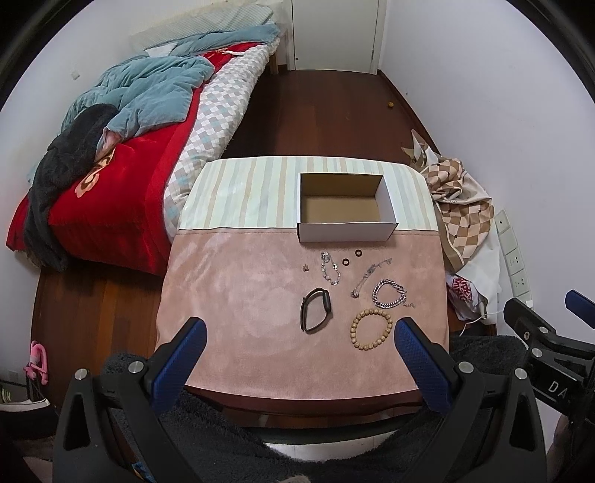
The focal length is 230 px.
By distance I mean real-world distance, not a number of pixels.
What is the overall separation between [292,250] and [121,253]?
581 millimetres

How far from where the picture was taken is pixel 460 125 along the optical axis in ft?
2.725

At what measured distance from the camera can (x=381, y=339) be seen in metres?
0.358

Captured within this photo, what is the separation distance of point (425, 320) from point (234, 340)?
1.161ft

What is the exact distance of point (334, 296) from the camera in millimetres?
398

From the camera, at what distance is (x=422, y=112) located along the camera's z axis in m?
1.193

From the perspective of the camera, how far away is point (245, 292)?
0.405m

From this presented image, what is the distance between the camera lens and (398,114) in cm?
141.6

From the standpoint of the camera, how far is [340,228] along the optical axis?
396 mm

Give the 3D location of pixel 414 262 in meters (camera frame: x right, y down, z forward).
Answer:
(0.235, 0.022, 0.421)

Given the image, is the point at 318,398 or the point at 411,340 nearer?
the point at 411,340

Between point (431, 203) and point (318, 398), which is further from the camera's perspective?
point (431, 203)

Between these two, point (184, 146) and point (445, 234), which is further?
point (445, 234)

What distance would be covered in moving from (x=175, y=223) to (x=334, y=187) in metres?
0.381

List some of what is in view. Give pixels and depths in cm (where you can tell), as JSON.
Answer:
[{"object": "black wristband", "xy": [315, 310], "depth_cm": 38.9}, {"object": "chunky silver chain bracelet", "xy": [389, 294]}, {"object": "wooden bead bracelet", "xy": [370, 330]}, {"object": "bed", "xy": [122, 178], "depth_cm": 47.5}, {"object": "pink cloth", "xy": [241, 305], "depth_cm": 39.4}]

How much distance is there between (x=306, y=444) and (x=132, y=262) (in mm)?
719

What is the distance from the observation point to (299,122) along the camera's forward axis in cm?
133.7

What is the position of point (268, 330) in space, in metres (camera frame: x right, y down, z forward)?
(-0.052, 0.135, 0.375)
